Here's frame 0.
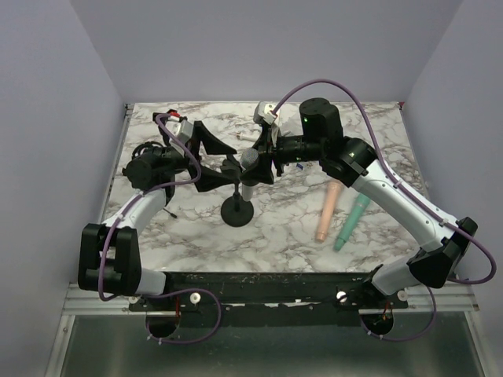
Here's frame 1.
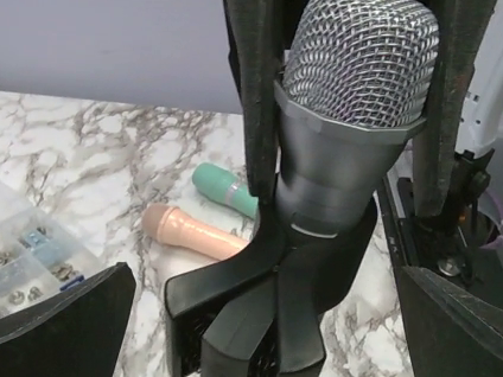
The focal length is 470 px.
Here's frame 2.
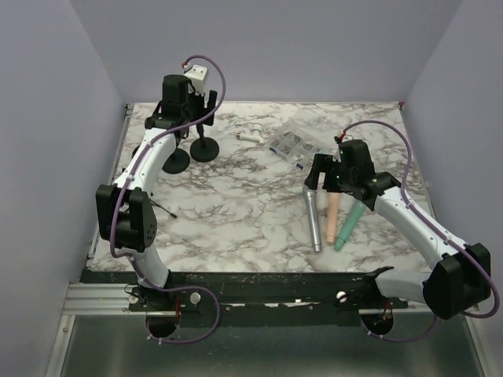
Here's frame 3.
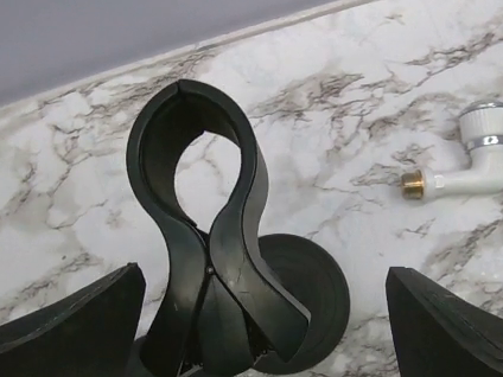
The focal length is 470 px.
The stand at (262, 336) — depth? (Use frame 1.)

The stand at (262, 336) lies at roughly 5.1 in from the camera.

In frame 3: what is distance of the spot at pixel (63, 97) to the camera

The camera's distance to the spot at pixel (63, 97) comes out to 18.1 in.

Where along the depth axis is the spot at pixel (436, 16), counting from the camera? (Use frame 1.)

The distance between the lens and the spot at pixel (436, 16) is 5.6 in.

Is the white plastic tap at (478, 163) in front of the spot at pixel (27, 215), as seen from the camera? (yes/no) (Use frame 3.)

Yes.

